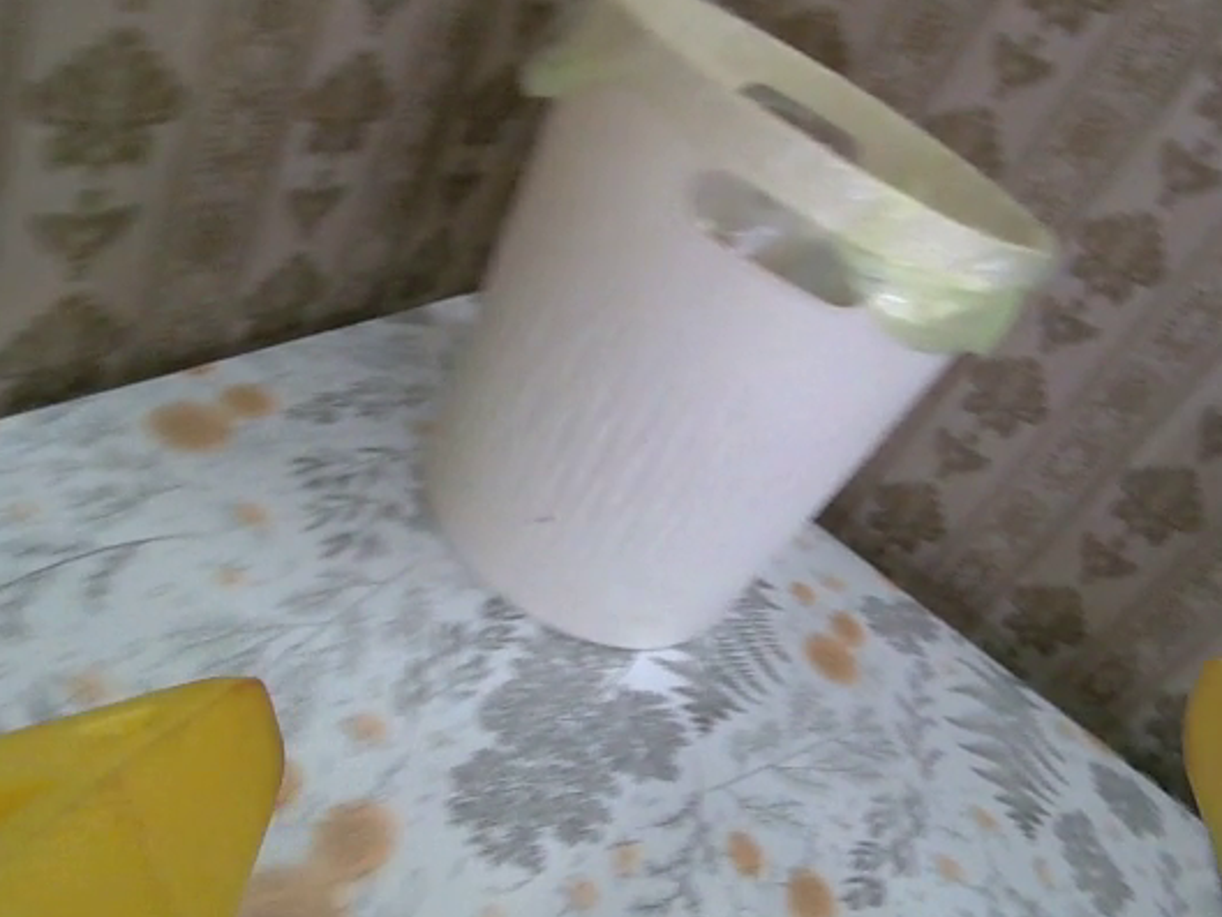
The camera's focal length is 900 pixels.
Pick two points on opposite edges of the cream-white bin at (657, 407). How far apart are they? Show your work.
Physical size: about 37.0 cm
Opposite edges: (476, 568), (850, 86)
Apparent size = sqrt((850 - 476)^2 + (568 - 86)^2) = 610 px
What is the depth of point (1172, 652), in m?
0.716
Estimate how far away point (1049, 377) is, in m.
0.695
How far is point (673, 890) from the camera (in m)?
0.406
